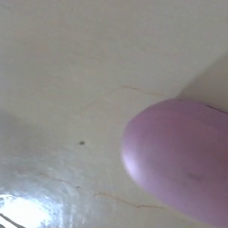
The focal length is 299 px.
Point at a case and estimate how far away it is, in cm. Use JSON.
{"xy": [199, 162], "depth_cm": 10.6}
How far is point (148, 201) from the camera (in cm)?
16.0
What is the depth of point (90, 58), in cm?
14.3
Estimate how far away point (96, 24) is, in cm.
13.5
